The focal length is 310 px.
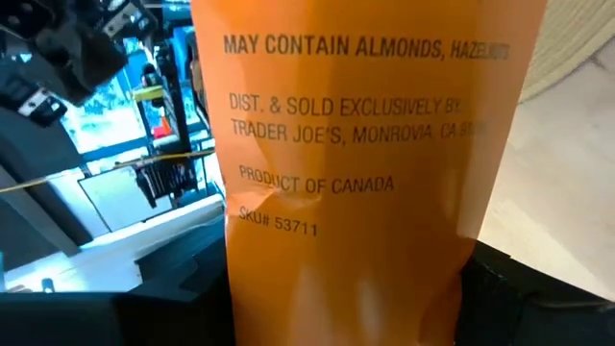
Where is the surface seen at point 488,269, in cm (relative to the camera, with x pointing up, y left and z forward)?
(-2.1, -3.9, 6.8)

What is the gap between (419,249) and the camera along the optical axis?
0.209 ft

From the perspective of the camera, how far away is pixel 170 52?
1.94 meters

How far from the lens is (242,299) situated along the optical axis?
68 mm

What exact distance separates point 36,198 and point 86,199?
1.358 feet

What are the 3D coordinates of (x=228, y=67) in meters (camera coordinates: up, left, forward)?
(0.019, 0.015, 0.055)

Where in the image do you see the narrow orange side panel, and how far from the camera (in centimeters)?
(347,279), 6.2 centimeters

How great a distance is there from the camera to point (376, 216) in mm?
59

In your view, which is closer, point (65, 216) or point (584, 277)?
point (584, 277)

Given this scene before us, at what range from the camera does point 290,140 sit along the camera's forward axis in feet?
0.18

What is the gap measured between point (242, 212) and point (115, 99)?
362.6 cm

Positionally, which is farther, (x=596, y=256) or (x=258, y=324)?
(x=596, y=256)

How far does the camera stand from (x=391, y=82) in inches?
2.04

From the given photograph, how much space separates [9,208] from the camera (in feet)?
9.95

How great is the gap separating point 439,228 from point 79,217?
4.25 metres

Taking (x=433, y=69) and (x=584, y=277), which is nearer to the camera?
(x=433, y=69)

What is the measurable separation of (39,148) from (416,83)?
3.88m

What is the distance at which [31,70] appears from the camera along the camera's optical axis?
12.26 inches
